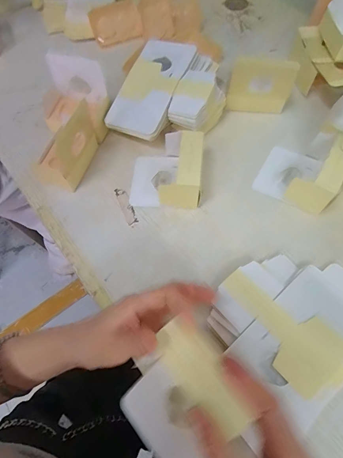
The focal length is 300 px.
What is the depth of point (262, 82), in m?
0.481
